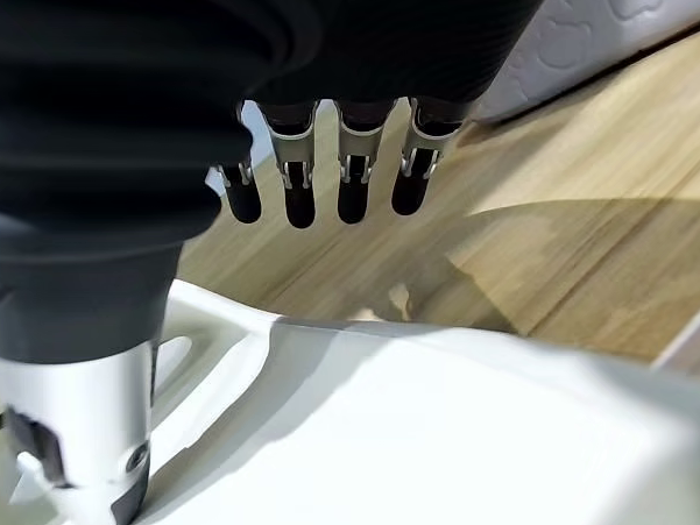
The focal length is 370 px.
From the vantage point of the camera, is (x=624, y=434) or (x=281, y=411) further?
(x=281, y=411)

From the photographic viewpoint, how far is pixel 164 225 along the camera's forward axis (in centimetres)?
5.4

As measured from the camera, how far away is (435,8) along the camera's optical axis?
6.3 cm

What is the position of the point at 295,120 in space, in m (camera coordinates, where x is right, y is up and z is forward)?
(-0.017, 0.045, 0.118)

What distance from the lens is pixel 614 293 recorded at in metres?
0.105

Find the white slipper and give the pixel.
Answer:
[444,439]

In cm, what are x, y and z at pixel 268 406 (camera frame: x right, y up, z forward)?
(-2.6, -4.6, 11.3)

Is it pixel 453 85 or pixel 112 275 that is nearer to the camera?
pixel 112 275

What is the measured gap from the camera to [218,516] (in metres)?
0.090

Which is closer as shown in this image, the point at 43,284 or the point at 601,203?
the point at 43,284

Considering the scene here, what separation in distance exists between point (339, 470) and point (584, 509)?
50 mm

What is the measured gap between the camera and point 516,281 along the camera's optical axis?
12.9 centimetres

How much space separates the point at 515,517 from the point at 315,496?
4.3 cm

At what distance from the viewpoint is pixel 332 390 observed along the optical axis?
105 millimetres

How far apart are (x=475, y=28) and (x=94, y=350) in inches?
3.35

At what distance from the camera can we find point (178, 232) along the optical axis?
2.22 inches

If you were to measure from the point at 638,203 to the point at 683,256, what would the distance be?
27 mm

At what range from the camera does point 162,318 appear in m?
0.065
